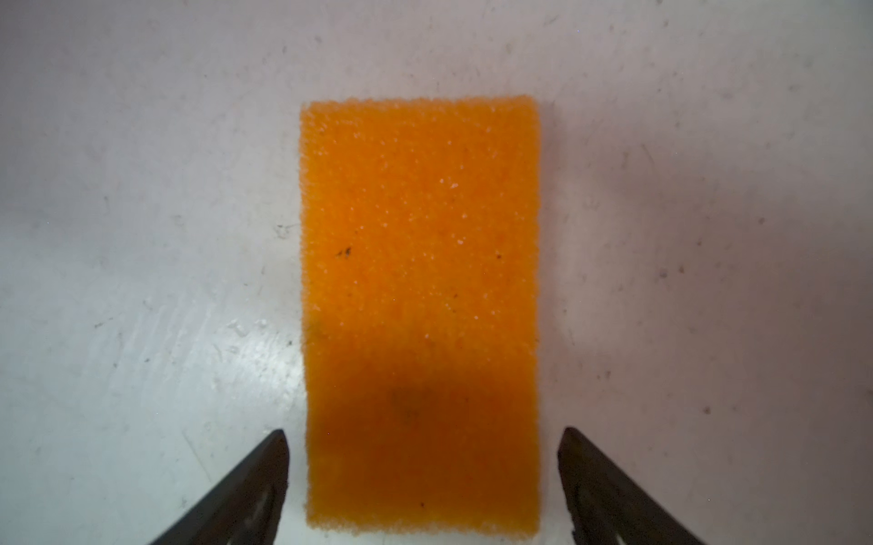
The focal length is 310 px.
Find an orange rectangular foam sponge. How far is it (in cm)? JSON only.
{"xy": [419, 182], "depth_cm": 10.1}
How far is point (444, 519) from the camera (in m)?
0.106
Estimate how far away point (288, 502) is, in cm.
11.1
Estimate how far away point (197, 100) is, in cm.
10.7
